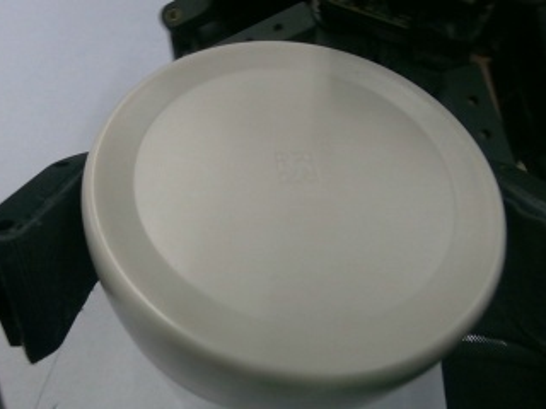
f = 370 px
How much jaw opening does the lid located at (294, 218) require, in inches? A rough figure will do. approx. 3 inches
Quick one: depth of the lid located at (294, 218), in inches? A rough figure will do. approx. 3 inches
